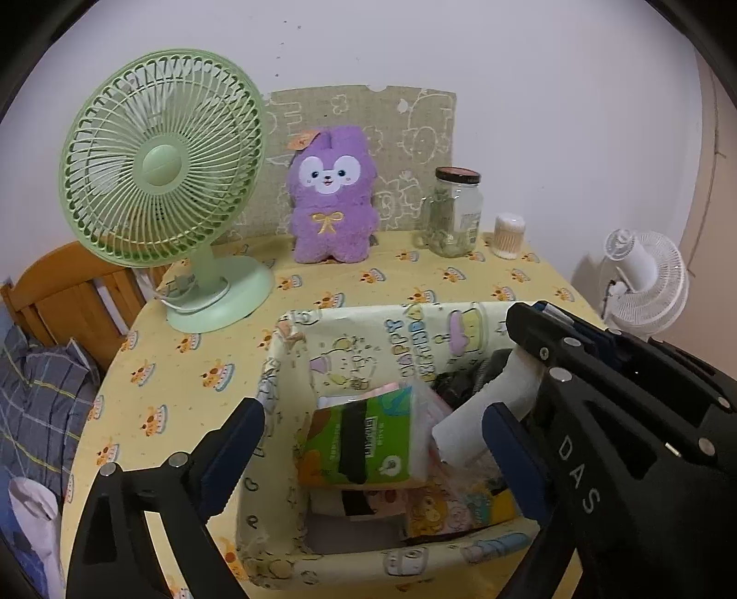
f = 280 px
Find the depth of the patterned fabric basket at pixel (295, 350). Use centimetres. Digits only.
18.0
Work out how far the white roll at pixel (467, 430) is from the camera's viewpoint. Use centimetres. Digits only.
12.5
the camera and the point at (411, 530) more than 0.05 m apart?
yes
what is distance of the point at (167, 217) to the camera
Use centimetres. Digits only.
19.1
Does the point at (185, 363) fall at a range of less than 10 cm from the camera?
no
